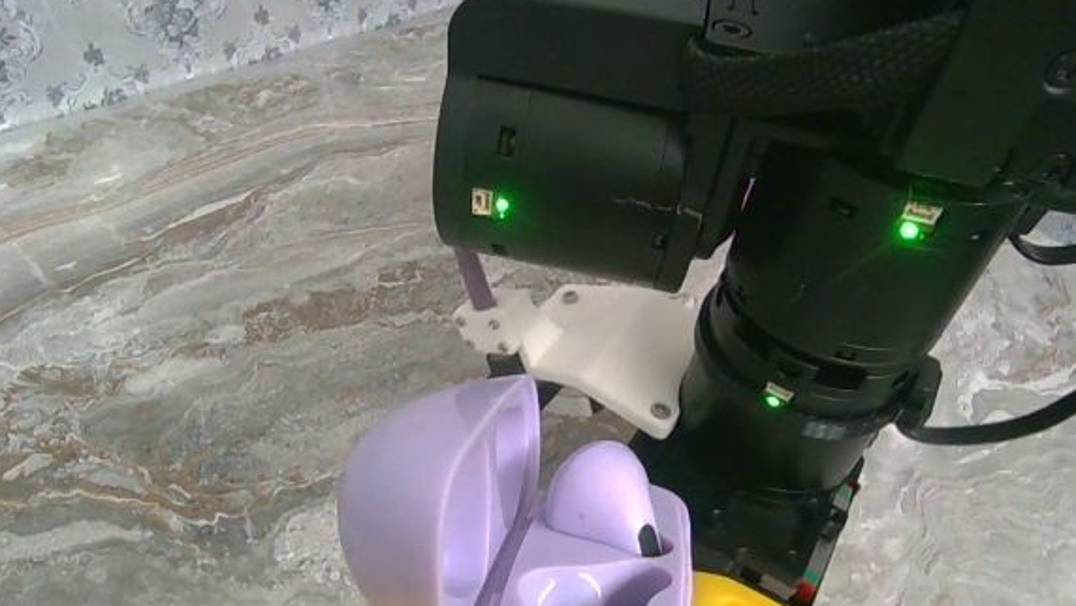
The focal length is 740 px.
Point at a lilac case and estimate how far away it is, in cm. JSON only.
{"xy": [450, 542], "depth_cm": 7.0}
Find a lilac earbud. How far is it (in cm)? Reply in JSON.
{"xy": [595, 501], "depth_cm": 8.4}
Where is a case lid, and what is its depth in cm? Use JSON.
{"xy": [441, 480], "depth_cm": 6.8}
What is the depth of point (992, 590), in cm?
32.8
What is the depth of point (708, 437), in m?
0.20
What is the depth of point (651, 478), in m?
0.20
